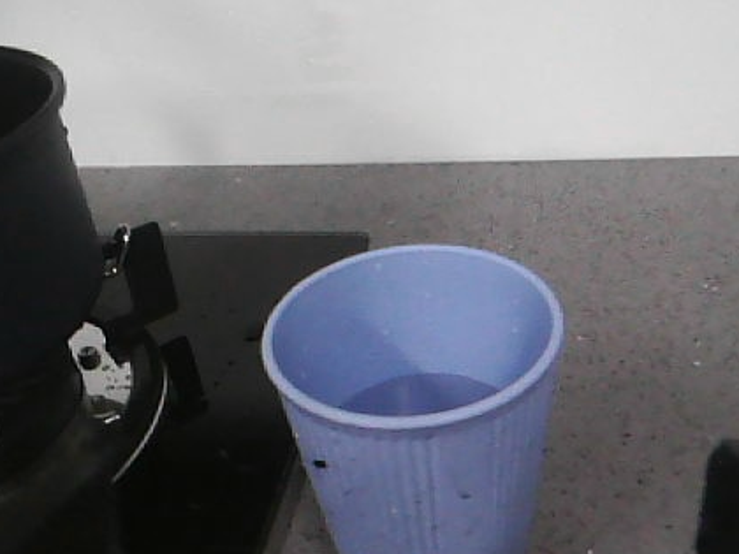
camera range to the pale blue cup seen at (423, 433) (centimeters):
20
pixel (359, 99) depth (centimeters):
57
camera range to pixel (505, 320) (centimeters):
26
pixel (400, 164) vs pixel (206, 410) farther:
pixel (400, 164)
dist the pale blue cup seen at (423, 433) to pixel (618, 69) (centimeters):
40
